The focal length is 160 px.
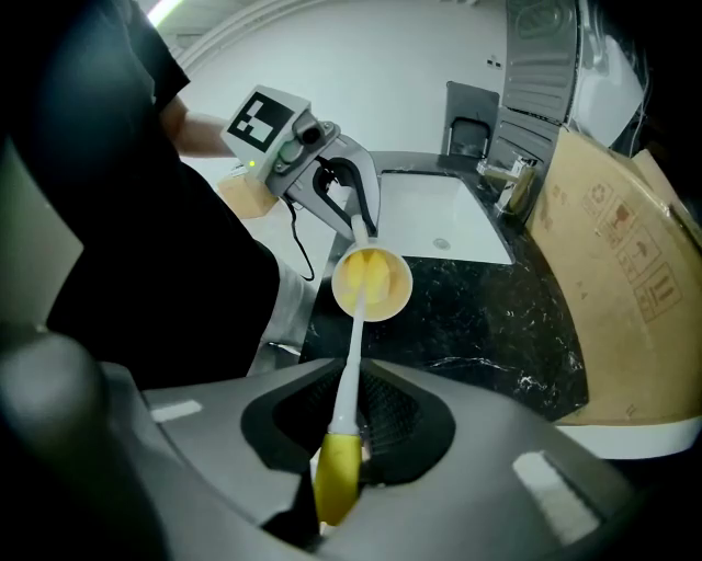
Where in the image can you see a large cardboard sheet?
[625, 285]

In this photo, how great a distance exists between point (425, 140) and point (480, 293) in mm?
2339

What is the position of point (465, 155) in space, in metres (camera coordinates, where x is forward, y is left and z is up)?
(1.583, -1.429, 1.571)

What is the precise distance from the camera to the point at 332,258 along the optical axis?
30.7 centimetres

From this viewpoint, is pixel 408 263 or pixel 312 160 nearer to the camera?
pixel 312 160

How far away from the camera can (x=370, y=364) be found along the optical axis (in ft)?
0.335

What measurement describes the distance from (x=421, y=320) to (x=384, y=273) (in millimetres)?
105

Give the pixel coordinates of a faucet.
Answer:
(510, 182)

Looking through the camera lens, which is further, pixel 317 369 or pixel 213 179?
pixel 213 179

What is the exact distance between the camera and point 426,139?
161.6cm

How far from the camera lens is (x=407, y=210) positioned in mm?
392

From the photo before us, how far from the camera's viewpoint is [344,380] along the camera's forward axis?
9.6 cm

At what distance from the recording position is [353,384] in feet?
0.310

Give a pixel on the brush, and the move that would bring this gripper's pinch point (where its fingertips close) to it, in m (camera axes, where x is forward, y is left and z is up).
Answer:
(347, 400), offset (-0.026, -0.003, -0.016)

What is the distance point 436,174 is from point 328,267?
0.557 metres

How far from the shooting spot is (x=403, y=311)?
0.233m

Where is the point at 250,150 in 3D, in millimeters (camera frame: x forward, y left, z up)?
(122, 101, 124)

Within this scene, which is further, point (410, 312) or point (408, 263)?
point (408, 263)

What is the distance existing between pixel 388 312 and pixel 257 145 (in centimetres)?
21.5

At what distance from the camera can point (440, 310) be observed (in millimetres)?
226
